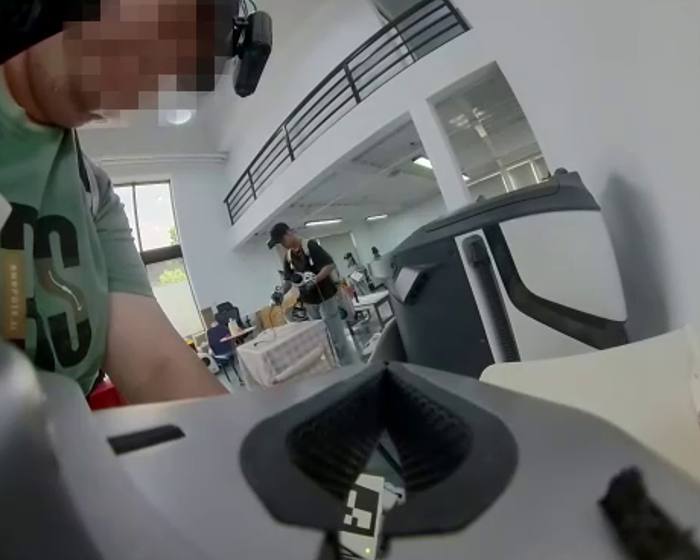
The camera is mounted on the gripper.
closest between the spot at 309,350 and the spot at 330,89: the spot at 309,350
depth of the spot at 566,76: 0.89 meters
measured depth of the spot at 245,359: 1.92 meters
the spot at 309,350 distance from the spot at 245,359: 0.58 meters
